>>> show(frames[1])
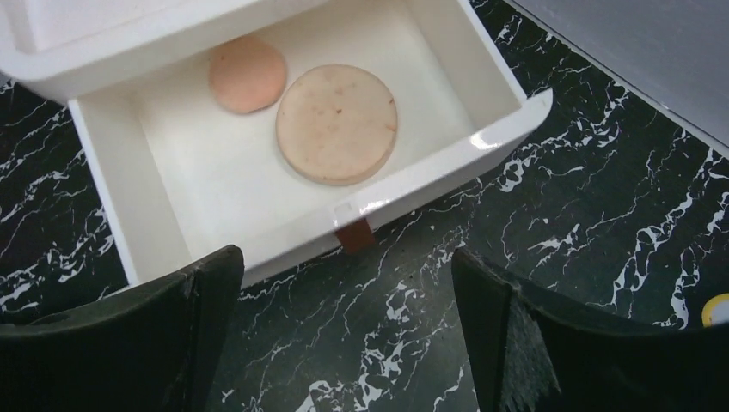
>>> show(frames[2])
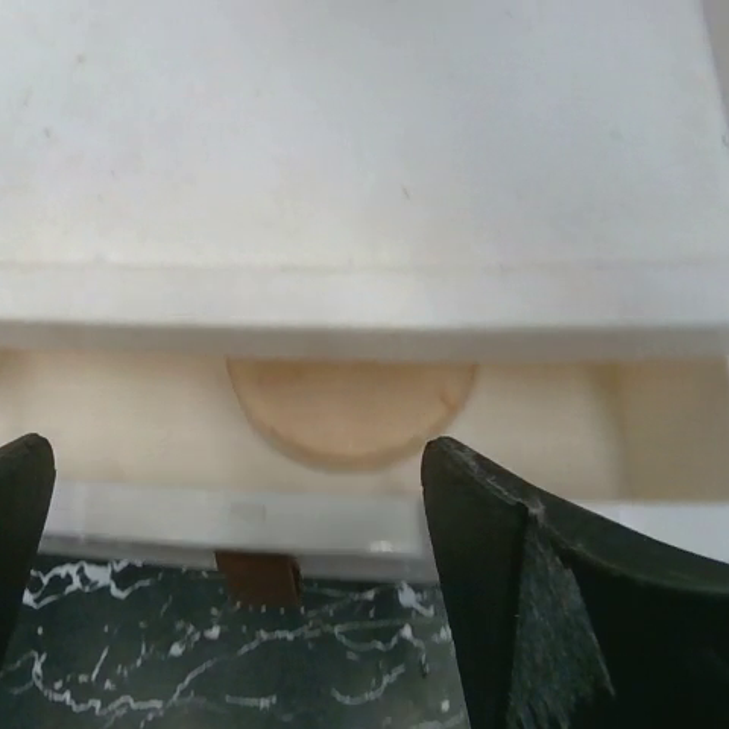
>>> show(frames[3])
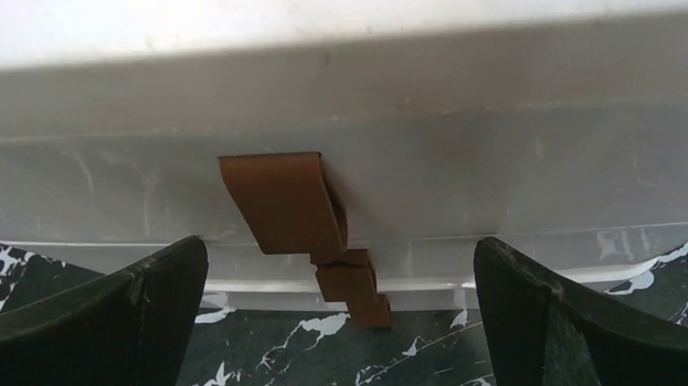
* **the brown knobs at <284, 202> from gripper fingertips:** 49 mm
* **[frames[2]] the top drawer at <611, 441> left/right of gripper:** right
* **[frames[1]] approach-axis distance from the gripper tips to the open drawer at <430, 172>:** 63 mm
